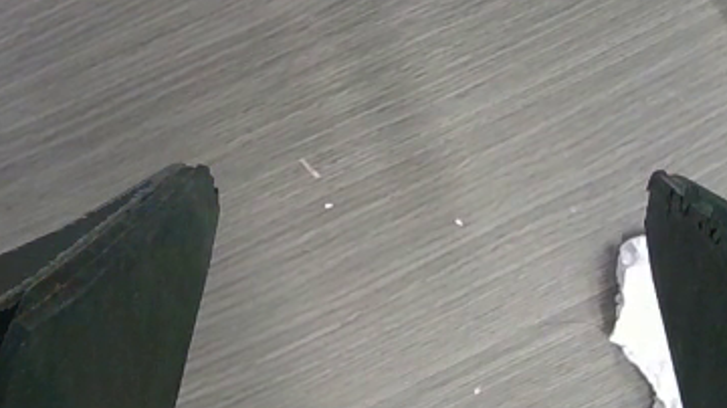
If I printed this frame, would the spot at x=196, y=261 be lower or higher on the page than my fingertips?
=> Lower.
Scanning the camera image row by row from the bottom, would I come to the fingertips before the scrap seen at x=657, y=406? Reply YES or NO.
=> NO.
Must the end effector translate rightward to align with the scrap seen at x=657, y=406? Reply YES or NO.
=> YES.
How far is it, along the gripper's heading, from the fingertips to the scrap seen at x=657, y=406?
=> Approx. 0.029 metres.
